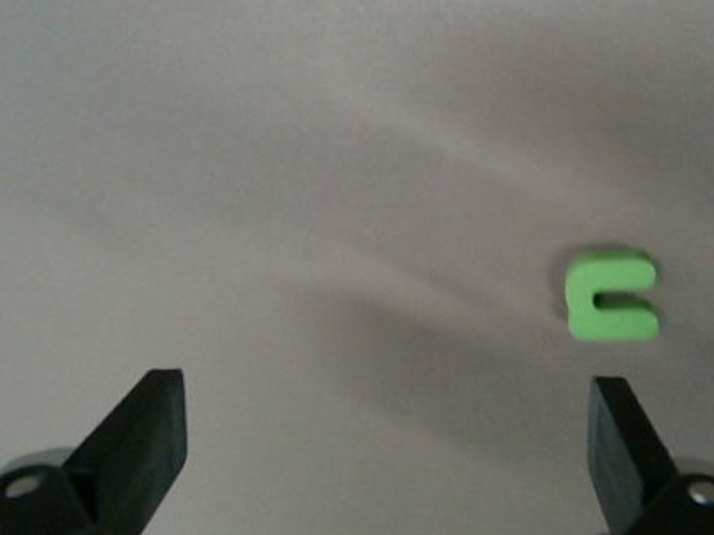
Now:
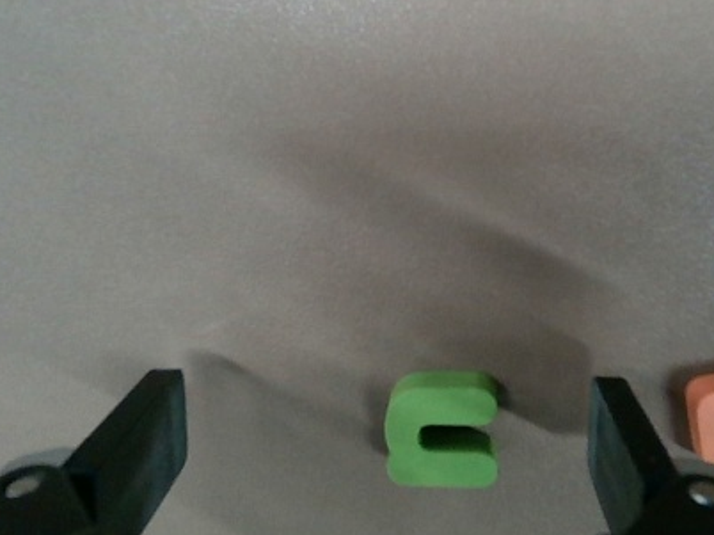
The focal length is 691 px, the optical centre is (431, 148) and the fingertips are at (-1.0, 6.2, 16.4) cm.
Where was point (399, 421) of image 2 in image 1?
[576, 289]
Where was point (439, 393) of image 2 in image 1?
[607, 265]
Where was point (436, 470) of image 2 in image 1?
[608, 327]
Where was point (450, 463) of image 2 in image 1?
[619, 321]
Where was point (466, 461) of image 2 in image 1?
[632, 319]
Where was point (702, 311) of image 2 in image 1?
out of view
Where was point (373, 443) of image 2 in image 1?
[555, 310]
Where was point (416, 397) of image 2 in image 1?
[588, 269]
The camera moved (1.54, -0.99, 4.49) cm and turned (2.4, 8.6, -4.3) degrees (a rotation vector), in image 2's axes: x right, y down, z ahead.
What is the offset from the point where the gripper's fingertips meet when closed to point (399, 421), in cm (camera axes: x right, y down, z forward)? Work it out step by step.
Same point in image 1: (576, 289)
Lens distortion: small
With the camera's turn undone = (576, 289) rotated by (-2.4, -8.6, 4.3) degrees = (459, 323)
Disparity in y = 323 - 421 = -98 px
Pixels from centre = 323 - 148 = 175 px
Depth = (focal length × move down - pixels from centre × move ahead) / disparity = (691 × (-0.99) - 175 × 4.49) / (-98) = (-684.09 - 785.75) / (-98) = -1469.84 / (-98) = 15.0 cm
Right of the camera = (x - centre x) × depth / focal length = (399 - 431) × 15.0 / 691 = -0.7 cm
Down from the camera = (y - centre y) × depth / focal length = (421 - 148) × 15.0 / 691 = 5.9 cm
Offset = (right, down, depth) - fingertips = (-0.7, 5.9, 15.0) - (-1.0, 6.2, 16.4) = (0.3, -0.3, -1.4) cm
Between the fingers? yes
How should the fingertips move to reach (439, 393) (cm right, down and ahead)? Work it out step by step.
Same point in image 1: (607, 265)
Lens distortion: small
With the camera's turn undone = (607, 265) rotated by (-2.4, -8.6, 4.3) degrees = (491, 301)
Disparity in y = 301 - 393 = -92 px
Pixels from centre = 301 - 148 = 153 px
Depth = (focal length × move down - pixels from centre × move ahead) / disparity = (691 × (-0.99) - 153 × 4.49) / (-92) = (-684.09 - 686.97) / (-92) = -1371.06 / (-92) = 14.9 cm
Right of the camera = (x - centre x) × depth / focal length = (439 - 431) × 14.9 / 691 = 0.2 cm
Down from the camera = (y - centre y) × depth / focal length = (393 - 148) × 14.9 / 691 = 5.3 cm
Offset = (right, down, depth) - fingertips = (0.2, 5.3, 14.9) - (-1.0, 6.2, 16.4) = (1.2, -0.9, -1.5) cm
Between the fingers? maybe
